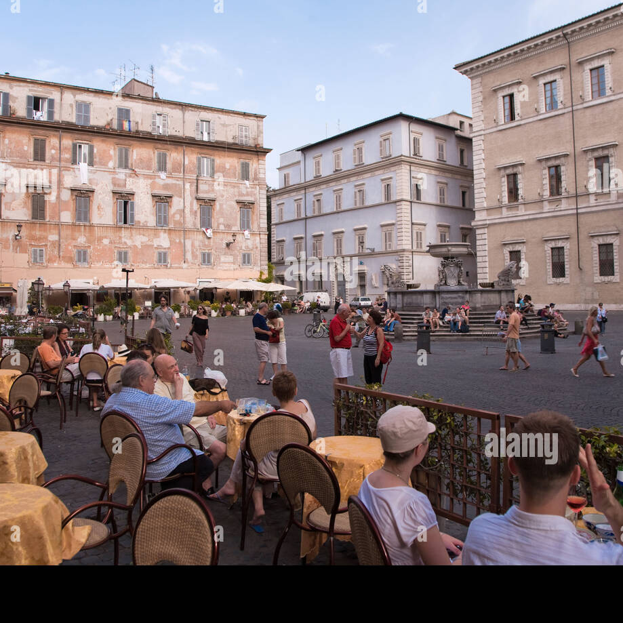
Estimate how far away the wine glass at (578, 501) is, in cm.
268.6
